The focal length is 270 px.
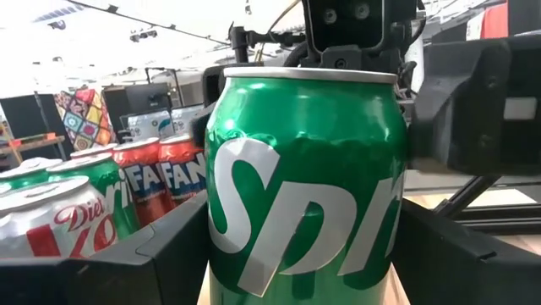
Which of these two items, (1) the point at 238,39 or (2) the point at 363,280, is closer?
(2) the point at 363,280

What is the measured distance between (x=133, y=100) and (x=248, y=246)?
407.6 centimetres

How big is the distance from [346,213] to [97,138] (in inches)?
231.36

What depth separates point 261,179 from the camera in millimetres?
67

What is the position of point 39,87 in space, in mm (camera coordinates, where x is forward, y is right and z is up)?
(4121, -3558, 1024)

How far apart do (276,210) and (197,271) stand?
3.5 cm

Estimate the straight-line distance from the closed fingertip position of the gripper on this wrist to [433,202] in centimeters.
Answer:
61.3

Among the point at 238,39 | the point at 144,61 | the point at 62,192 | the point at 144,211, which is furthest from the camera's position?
the point at 144,61

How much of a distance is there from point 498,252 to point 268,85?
0.065m

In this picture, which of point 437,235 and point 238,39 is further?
point 238,39

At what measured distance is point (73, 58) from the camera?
4.259 metres

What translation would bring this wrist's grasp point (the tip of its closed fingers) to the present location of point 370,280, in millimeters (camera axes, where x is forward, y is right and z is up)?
(-30, 18, -17)

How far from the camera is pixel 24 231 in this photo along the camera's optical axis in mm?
140

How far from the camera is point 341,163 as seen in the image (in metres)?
0.065

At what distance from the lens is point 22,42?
12.813 ft

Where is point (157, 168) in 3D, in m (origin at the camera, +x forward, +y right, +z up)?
(0.322, -0.136, -0.015)

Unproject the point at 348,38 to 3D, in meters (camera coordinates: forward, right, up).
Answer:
(0.166, 0.046, 0.071)

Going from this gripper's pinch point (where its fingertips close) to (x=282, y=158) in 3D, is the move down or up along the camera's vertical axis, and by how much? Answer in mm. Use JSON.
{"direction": "up", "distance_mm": 18}

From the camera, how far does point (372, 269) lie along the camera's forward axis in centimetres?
7.8

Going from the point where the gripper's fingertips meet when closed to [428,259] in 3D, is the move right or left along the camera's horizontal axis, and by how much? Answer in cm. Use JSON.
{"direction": "right", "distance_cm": 3.3}

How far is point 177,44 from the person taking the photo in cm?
466.2

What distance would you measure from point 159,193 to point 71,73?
514.9cm

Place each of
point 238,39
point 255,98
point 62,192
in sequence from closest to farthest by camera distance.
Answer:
point 255,98, point 62,192, point 238,39

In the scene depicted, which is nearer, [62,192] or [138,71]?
[62,192]

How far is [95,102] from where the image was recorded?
4.876 meters

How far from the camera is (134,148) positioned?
318 millimetres

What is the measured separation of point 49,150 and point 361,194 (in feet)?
14.798
